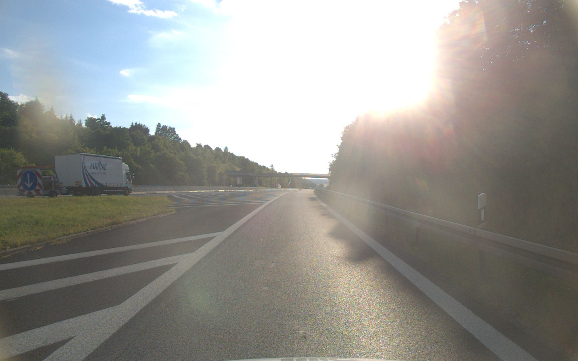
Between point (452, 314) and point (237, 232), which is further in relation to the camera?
point (237, 232)

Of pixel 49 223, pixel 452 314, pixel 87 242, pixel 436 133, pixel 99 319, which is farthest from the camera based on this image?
pixel 436 133

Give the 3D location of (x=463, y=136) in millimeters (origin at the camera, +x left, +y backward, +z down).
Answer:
(-7536, -21572, -1753)

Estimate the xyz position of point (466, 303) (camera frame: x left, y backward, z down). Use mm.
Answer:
(-2229, -6263, 1541)

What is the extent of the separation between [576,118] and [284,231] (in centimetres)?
844

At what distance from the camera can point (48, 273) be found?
7740 millimetres

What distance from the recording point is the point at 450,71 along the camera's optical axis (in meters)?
23.6

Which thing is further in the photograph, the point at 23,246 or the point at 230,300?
the point at 23,246

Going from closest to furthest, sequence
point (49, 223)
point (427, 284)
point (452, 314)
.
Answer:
point (452, 314), point (427, 284), point (49, 223)

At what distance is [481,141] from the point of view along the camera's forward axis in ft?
69.9

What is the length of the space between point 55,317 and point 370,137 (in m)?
47.1

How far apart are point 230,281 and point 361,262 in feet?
9.56

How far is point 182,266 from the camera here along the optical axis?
331 inches

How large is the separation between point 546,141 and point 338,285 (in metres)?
9.81

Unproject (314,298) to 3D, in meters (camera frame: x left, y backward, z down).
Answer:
(-0.26, -6.29, 1.50)

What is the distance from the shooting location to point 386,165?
125ft

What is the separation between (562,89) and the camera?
42.8 ft

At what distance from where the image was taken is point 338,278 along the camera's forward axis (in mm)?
7699

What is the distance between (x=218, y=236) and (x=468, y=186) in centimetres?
1166

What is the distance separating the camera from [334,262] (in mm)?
9071

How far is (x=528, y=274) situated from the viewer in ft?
25.8

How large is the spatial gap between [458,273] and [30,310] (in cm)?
617
